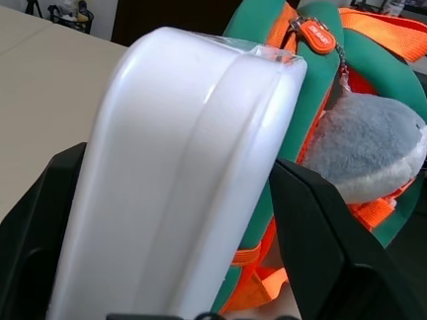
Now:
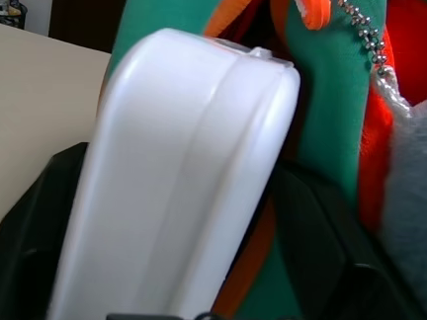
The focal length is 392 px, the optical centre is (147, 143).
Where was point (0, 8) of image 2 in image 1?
[70, 14]
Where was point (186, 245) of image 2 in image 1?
moved
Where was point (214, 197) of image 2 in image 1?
moved
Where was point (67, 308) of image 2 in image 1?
moved
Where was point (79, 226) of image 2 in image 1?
moved
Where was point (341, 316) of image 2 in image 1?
on the gripper
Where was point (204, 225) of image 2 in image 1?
moved
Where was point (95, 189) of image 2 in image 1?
moved
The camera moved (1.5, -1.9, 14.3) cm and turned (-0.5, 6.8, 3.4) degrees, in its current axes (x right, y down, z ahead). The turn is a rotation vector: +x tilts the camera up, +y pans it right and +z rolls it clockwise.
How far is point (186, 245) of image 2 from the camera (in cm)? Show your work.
Match in image 1: it moved, so can't triangulate
Depth ≈ 8.6 cm
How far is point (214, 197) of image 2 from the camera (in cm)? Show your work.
Match in image 1: it moved, so can't triangulate
Depth ≈ 8.4 cm
